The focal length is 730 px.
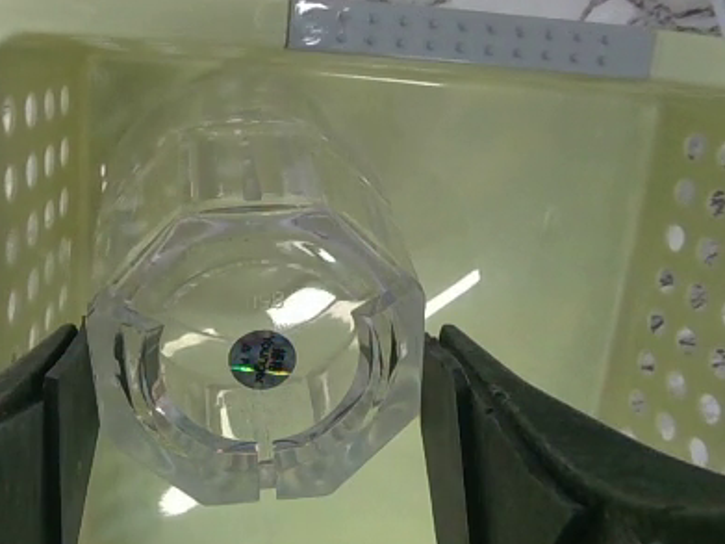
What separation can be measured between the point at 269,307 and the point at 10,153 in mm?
69

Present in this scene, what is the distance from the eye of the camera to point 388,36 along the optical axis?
0.150 m

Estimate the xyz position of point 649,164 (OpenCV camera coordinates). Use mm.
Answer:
(99, -37, 259)

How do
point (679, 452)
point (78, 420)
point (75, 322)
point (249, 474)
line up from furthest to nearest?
point (679, 452) → point (75, 322) → point (249, 474) → point (78, 420)

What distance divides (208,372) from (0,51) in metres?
0.077

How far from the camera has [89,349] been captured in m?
0.129

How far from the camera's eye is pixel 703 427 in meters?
0.235

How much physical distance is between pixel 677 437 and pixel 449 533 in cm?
15.2

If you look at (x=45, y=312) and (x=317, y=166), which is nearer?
(x=317, y=166)

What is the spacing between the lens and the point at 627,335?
0.272 metres

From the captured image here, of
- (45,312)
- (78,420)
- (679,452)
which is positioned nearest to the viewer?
(78,420)

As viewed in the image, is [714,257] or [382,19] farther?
[714,257]

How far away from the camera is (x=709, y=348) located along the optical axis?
232 millimetres

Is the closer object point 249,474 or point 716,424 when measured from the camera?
point 249,474

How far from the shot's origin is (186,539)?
0.891 feet

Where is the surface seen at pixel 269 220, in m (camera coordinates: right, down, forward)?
(-0.018, -0.010, 0.138)

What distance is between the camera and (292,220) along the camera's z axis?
138 millimetres

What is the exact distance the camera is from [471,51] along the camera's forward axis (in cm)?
15.4

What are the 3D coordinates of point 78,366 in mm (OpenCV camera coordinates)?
(-48, 16, 120)

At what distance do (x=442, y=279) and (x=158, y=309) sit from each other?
0.456 ft

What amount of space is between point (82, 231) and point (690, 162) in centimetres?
19.4

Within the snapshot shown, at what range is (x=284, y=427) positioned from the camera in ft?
0.469

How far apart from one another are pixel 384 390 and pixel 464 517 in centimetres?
3.5
